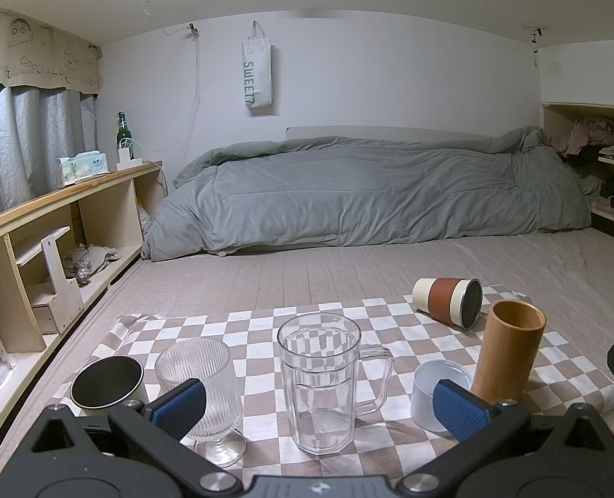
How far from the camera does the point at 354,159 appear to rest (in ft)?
4.33

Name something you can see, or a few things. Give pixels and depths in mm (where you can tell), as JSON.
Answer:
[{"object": "grey duvet", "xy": [366, 196], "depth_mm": 1196}, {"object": "white cup", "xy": [424, 405], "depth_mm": 323}, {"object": "rust-red band", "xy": [444, 303]}, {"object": "bamboo cup", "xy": [507, 350], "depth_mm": 310}, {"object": "dark-lined cup", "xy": [107, 383], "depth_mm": 303}, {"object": "ribbed stem glass", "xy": [220, 396]}]

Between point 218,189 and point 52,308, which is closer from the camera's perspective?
point 52,308

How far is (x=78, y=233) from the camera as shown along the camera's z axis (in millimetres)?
1108

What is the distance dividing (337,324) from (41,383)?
59.3cm

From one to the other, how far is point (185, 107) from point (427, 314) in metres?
1.31

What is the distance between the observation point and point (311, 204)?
45.42 inches

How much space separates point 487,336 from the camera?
33.4 cm

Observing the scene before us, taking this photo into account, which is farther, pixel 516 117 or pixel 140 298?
pixel 516 117

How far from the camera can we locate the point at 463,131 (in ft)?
4.73

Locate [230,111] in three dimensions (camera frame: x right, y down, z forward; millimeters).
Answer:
(-326, -601, 1372)

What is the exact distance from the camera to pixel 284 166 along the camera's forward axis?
1.27 meters

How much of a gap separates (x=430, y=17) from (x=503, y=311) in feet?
5.07

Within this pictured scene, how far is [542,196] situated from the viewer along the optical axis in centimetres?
119.1

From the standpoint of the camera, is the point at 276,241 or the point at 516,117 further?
the point at 516,117

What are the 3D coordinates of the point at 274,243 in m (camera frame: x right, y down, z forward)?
(-0.107, -0.021, 1.136)

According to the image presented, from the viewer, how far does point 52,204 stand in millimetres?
633

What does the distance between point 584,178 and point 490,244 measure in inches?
30.39
